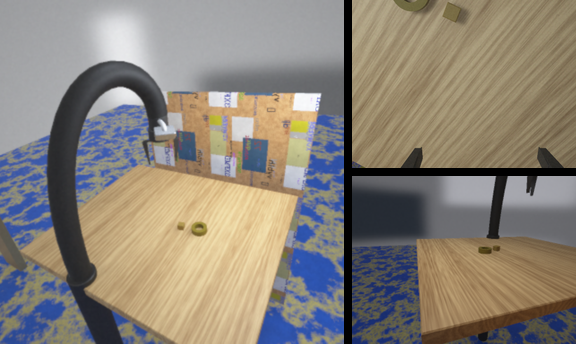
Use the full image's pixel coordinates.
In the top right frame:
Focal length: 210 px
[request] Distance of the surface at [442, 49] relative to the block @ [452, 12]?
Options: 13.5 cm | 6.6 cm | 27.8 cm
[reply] 6.6 cm
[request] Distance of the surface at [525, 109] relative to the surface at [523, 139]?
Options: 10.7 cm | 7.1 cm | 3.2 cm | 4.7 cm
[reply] 7.1 cm
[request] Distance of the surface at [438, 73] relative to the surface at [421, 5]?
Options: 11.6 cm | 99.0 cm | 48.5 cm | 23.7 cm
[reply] 11.6 cm
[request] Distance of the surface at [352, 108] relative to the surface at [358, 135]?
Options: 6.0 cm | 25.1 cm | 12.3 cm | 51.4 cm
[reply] 6.0 cm
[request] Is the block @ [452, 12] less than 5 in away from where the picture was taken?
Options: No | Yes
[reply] No
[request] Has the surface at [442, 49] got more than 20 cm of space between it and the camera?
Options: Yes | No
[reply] Yes
